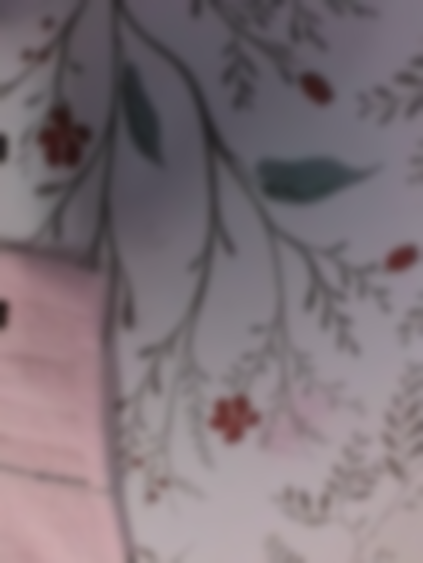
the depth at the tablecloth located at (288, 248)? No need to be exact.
115mm
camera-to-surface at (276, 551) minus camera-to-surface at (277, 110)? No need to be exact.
25mm
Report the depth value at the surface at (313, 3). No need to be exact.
102mm
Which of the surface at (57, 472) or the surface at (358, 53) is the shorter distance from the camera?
the surface at (358, 53)
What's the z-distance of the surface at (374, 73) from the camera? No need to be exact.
105mm
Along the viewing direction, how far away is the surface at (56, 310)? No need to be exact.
121mm
